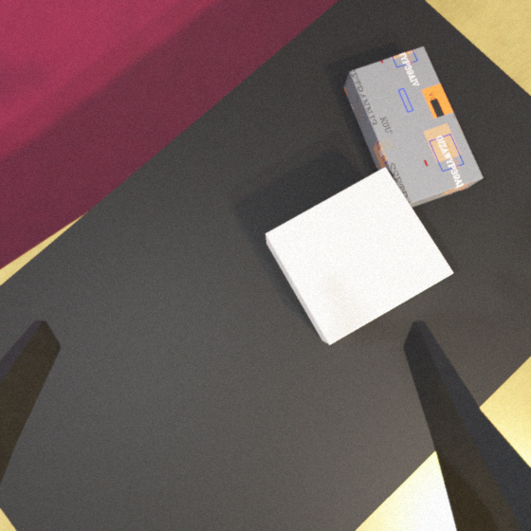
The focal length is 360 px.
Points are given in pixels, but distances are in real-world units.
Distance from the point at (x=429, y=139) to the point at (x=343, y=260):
151 mm
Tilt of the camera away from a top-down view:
8°
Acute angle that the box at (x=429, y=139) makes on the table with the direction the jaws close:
71°
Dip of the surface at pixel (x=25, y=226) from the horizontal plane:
90°
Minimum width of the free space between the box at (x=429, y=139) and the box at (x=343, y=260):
5 mm
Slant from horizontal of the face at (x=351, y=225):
0°
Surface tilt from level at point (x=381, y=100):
0°
